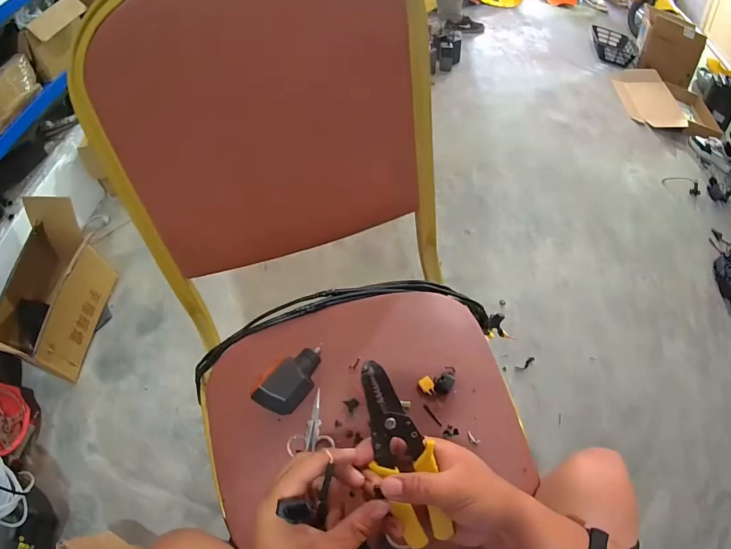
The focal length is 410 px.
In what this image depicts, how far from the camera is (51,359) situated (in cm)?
87.3

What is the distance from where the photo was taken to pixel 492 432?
0.456 metres

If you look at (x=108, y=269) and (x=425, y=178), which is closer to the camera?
(x=425, y=178)

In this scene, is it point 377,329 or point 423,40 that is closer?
point 423,40

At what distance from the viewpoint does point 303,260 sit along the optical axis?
1185mm

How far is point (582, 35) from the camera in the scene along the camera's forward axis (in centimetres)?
199.5

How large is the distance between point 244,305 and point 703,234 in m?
1.571

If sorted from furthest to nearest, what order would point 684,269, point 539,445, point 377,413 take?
point 684,269
point 539,445
point 377,413

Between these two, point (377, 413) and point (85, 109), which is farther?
point (85, 109)

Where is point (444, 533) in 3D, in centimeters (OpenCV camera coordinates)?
(6.5, 21.1, 28.1)

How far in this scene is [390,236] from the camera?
48.43 inches

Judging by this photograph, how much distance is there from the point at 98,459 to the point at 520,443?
3.340 ft

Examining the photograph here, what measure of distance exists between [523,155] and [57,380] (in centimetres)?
169.9

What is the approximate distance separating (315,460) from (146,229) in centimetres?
35.9

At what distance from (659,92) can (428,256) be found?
184.6 cm

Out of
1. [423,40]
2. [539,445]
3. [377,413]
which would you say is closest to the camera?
[377,413]

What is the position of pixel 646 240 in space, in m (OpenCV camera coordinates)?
(0.918, -0.108, 1.102)

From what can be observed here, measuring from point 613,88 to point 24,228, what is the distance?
2.486 meters

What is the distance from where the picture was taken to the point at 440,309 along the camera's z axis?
560 mm

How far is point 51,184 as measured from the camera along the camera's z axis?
3.659 ft

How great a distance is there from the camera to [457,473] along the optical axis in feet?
0.904

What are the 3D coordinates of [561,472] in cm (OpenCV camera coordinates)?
(22.0, 22.2, 38.2)

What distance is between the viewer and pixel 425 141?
49.4 centimetres
